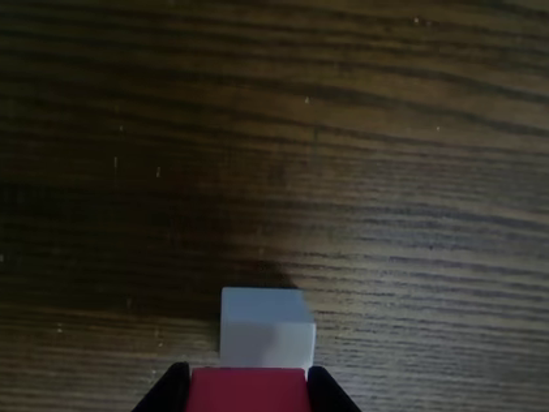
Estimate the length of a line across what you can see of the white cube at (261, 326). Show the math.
True size: about 2.5 cm
Opposite edges: (221, 326), (315, 328)
Size in pixels = sqrt((315 - 221)^2 + (328 - 326)^2) = 94 px
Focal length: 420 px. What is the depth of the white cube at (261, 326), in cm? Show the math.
Depth = focal length * true size / size in pixels = 420 * 2.5 / 94 = 11.2 cm
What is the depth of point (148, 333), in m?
0.14
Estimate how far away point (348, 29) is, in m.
0.12
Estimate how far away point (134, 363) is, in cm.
14.2
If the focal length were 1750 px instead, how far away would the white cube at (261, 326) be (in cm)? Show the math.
Depth = focal length * true size / size in pixels = 1750 * 2.5 / 94 = 46.5 cm
